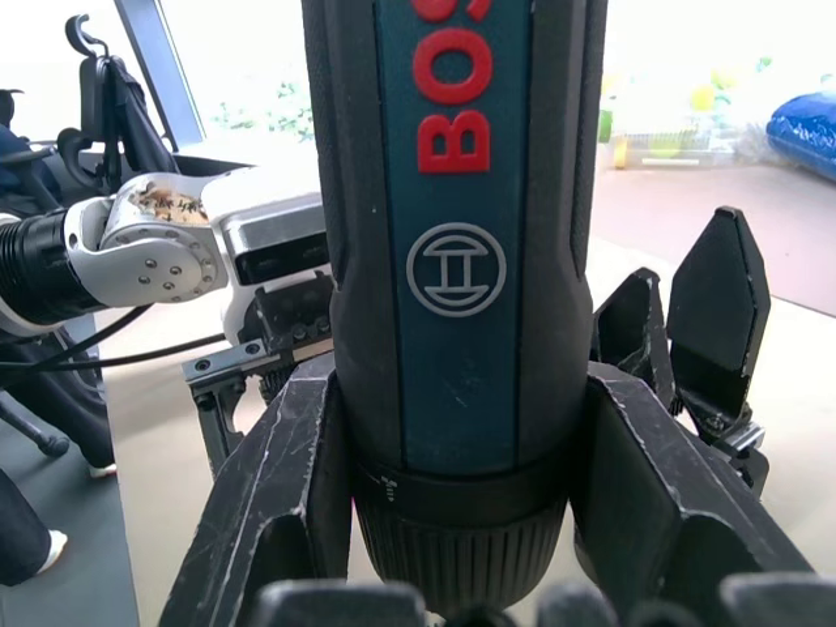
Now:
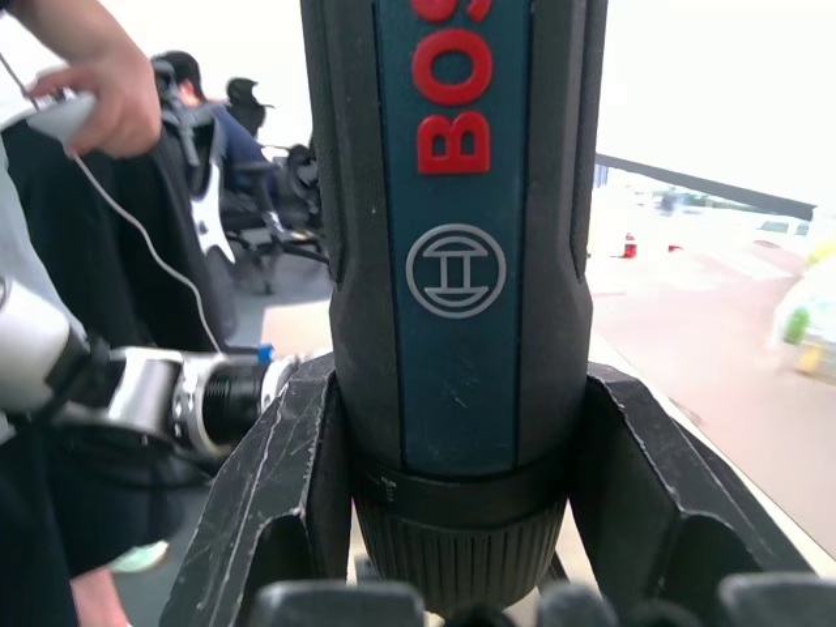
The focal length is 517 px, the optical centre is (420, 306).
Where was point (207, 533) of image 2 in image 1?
on the gripper
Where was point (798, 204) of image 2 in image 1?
hidden
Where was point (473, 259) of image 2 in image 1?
moved
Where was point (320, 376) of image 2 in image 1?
on the gripper
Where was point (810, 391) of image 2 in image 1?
[618, 181]
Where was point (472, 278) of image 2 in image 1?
moved
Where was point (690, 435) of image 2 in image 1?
on the gripper
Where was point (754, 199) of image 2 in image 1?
hidden
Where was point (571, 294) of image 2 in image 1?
on the gripper
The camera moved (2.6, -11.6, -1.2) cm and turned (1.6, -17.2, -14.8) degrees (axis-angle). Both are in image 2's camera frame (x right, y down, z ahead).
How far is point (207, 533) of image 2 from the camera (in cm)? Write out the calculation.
Same point in image 1: it moves with the camera, so can't triangulate
Estimated depth ≈ 5.6 cm
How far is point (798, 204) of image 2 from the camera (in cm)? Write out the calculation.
Same point in image 1: hidden, so can't triangulate
Estimated depth ≈ 78.5 cm
